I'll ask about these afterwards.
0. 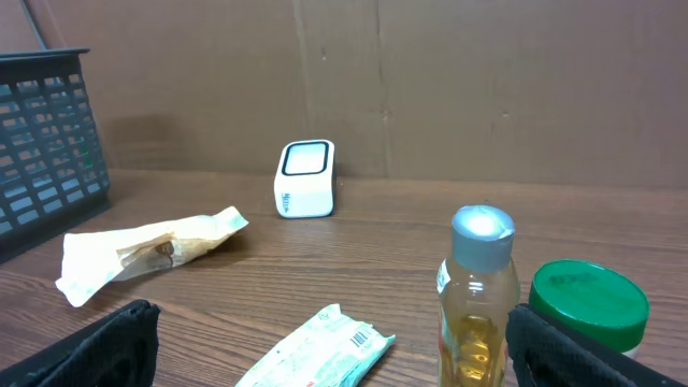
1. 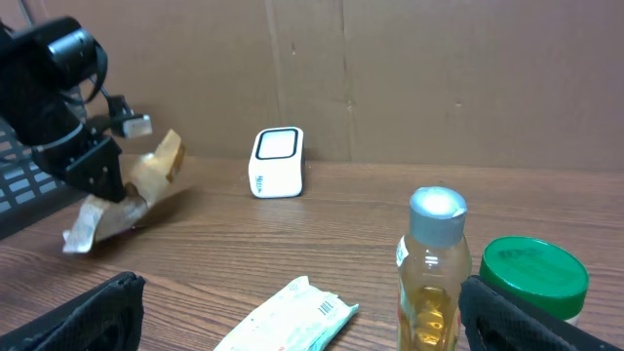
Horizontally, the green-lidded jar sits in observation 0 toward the right.
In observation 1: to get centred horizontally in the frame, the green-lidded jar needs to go left.
